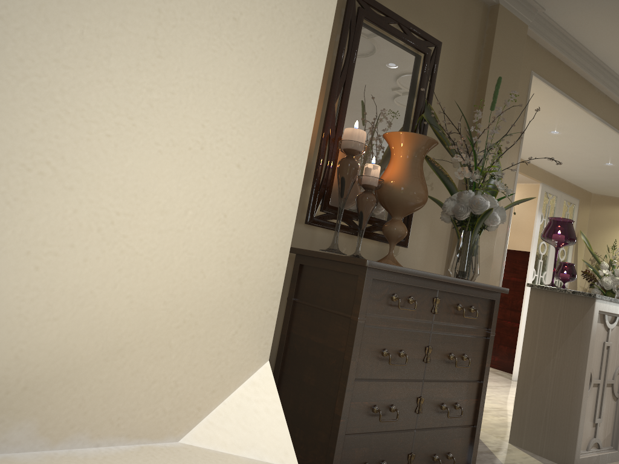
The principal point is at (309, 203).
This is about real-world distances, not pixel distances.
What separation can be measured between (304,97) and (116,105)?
180 millimetres

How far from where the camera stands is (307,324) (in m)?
1.89

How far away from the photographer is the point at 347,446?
1.70 meters

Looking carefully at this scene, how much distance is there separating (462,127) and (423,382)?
1.35 meters

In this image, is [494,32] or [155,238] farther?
[494,32]

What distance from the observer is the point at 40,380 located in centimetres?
38

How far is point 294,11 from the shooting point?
0.50m

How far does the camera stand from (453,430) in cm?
203

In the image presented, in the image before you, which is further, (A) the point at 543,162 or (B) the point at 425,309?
(A) the point at 543,162

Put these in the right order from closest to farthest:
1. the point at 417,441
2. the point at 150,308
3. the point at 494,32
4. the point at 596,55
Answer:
the point at 150,308, the point at 417,441, the point at 494,32, the point at 596,55

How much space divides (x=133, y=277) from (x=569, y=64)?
3536 millimetres

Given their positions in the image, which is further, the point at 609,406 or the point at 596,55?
the point at 596,55

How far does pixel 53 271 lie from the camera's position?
38cm

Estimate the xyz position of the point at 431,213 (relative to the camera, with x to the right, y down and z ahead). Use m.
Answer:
(0.59, 0.05, 2.59)

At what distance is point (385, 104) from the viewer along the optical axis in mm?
2377

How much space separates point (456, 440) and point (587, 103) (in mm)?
2498

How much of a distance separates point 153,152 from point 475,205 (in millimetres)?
1872

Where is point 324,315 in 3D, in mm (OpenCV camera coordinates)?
(53, 385, 1834)

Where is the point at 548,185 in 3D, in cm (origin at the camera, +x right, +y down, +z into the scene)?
(240, -18, 537)

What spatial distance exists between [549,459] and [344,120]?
6.69ft

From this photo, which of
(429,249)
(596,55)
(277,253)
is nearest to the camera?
(277,253)

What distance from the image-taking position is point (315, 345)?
1838mm

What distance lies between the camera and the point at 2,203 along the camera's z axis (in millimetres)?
360
